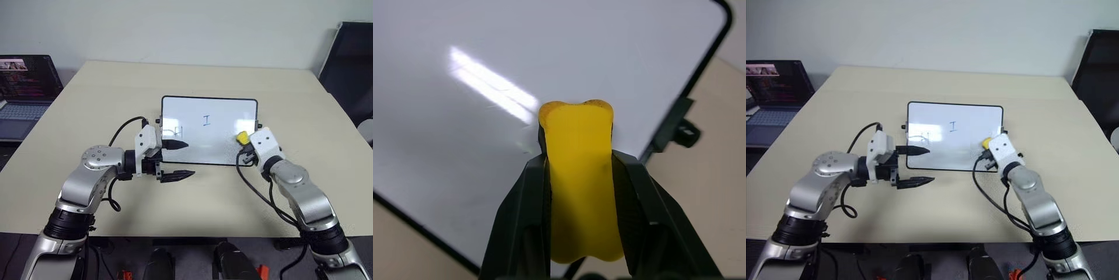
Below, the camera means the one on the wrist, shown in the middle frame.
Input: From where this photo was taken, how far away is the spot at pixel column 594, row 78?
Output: about 12.7 centimeters
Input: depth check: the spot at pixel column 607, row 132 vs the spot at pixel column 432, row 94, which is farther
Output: the spot at pixel column 432, row 94
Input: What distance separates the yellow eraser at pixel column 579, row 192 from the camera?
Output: about 9.1 centimeters
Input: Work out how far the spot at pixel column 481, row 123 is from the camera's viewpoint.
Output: about 12.3 centimeters
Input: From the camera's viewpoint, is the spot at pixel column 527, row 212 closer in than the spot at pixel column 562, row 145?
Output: yes
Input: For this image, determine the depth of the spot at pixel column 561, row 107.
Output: about 9.9 centimeters
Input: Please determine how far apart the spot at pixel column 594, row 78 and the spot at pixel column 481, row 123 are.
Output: about 6.6 centimeters
